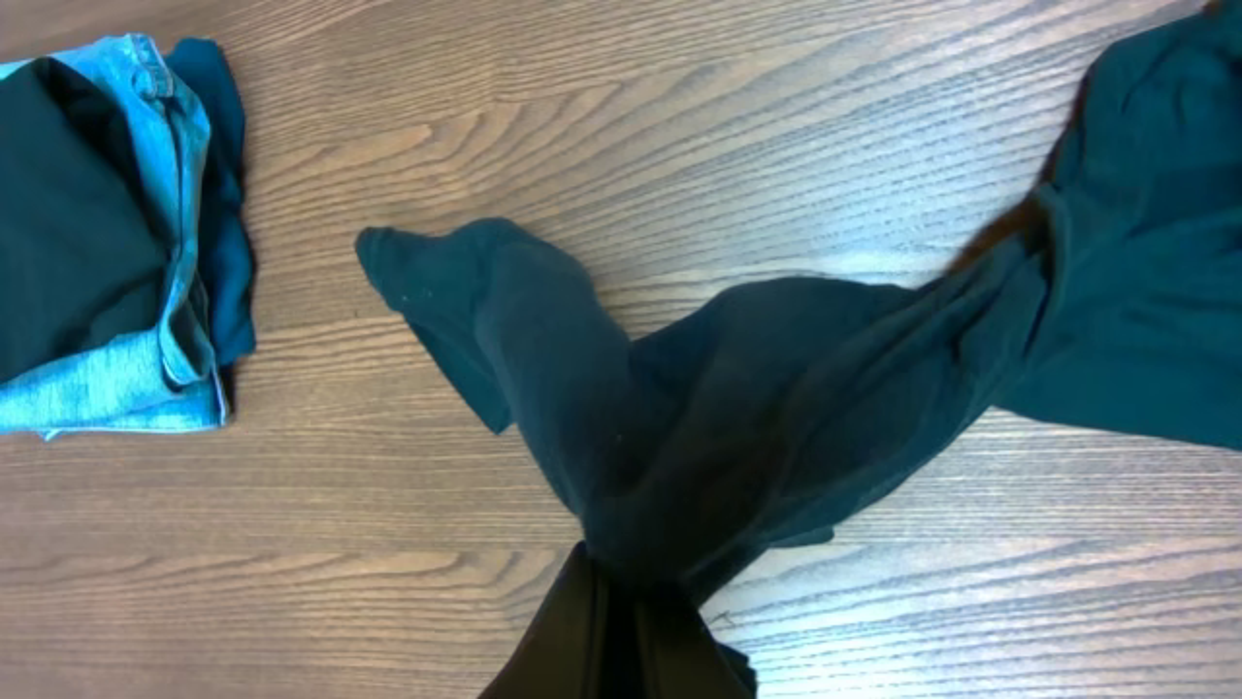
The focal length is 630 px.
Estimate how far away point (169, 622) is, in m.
0.48
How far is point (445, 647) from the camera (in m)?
0.42
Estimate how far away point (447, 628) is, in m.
0.42
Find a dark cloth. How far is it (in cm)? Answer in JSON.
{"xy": [84, 245], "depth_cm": 35.2}
